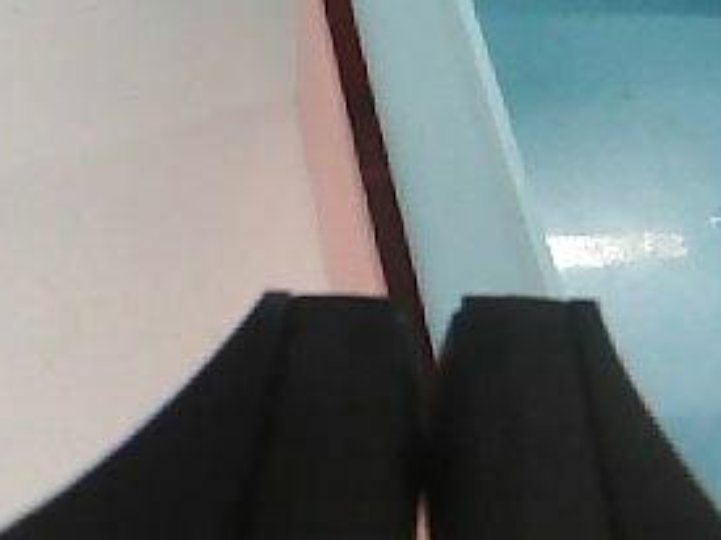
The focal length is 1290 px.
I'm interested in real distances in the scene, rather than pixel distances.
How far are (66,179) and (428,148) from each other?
0.796ft

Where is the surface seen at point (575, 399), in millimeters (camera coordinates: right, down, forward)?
(16, 9, 96)

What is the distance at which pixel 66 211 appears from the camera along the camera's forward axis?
50.6 centimetres

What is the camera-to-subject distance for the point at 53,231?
0.499 meters

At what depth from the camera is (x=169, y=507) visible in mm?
80

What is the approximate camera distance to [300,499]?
83 millimetres

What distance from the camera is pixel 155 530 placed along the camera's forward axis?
0.077m

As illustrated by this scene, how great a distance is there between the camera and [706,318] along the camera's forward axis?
15.34 inches

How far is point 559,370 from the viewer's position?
99mm

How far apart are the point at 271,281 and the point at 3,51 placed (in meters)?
0.162

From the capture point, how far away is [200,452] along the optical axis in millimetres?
86

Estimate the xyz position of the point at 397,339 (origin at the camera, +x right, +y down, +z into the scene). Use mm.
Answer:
(3, 5, 103)

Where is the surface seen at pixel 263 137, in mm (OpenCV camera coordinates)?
(-41, -55, 540)

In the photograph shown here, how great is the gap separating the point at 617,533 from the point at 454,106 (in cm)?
21.4

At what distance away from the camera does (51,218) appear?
19.82 inches
